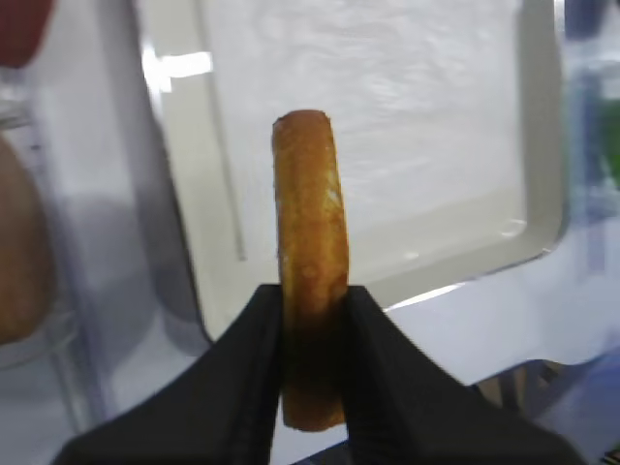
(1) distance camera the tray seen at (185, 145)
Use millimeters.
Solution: The tray seen at (185, 145) sits about 267 millimeters away.
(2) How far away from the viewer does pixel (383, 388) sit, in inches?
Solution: The camera is 2.8 inches from pixel (383, 388).
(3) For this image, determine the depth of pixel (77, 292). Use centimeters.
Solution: The camera is 26.1 centimeters from pixel (77, 292).
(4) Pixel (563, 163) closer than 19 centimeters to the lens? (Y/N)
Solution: N
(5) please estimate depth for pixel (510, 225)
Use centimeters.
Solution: Approximately 34.8 centimeters.
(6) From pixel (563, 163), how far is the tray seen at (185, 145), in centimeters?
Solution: Approximately 24.4 centimeters.
